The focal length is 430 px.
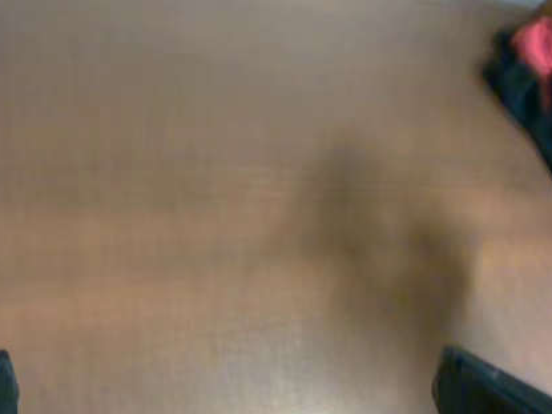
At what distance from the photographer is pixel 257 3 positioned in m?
0.49

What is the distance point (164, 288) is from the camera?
0.28m

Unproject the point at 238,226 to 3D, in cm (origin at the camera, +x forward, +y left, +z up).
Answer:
(33.4, 3.0, -1.6)

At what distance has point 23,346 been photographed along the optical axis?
0.736 ft

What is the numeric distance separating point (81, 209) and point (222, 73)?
0.655 ft

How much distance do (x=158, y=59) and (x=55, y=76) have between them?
94mm

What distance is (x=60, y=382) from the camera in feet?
0.74

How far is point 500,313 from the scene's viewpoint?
433mm

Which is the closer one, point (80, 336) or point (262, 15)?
point (80, 336)

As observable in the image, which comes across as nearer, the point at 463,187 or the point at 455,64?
the point at 463,187

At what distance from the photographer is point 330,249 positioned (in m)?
0.37

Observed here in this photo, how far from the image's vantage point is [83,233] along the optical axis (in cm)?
27.1

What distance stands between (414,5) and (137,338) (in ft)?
2.10

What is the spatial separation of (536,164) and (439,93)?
16.5cm

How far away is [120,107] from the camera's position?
334 mm

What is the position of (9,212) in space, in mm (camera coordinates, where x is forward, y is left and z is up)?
(254, 168, -3)

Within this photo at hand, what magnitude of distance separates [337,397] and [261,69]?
1.010 feet

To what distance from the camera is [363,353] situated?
33.4 centimetres

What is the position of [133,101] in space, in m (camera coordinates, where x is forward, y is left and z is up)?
(0.343, 0.116, 0.086)

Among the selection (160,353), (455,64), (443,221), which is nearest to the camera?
(160,353)

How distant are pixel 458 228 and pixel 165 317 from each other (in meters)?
0.33

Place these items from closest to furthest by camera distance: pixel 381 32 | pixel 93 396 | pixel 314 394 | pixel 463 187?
pixel 93 396, pixel 314 394, pixel 463 187, pixel 381 32

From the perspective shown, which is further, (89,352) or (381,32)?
(381,32)
